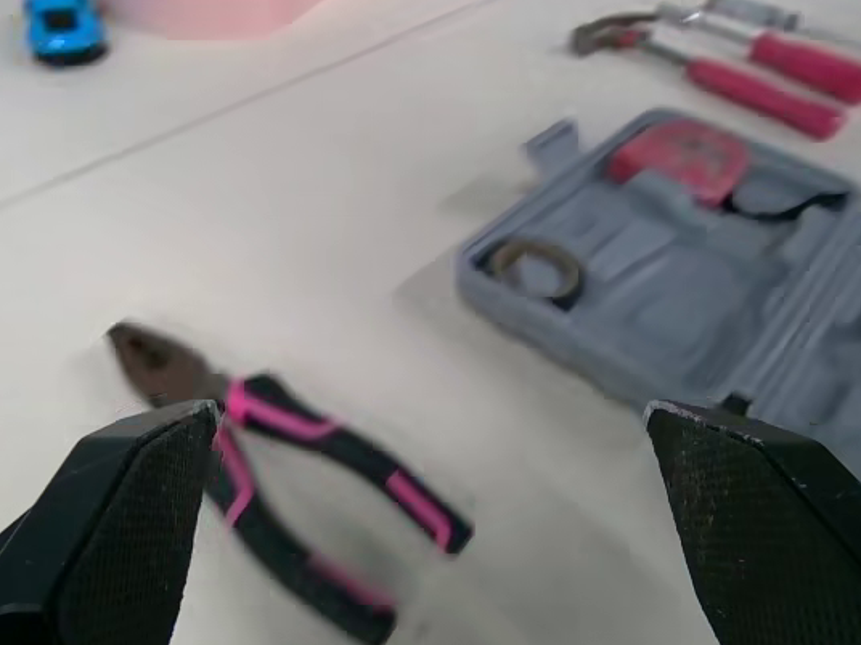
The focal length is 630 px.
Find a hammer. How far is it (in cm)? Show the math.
Pixel: (617, 32)
Endpoints: (587, 24), (844, 114)
Apparent size = sqrt((844 - 587)**2 + (114 - 24)**2) = 272 px
Actual size ~ 17.7 cm
Depth = focal length * actual size / apparent size = 630 * 17.7 / 272 = 41.0 cm
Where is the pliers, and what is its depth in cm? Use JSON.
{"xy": [164, 369], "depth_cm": 23.2}
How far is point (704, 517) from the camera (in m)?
0.088
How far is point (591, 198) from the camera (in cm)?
32.0
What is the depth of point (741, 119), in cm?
40.2
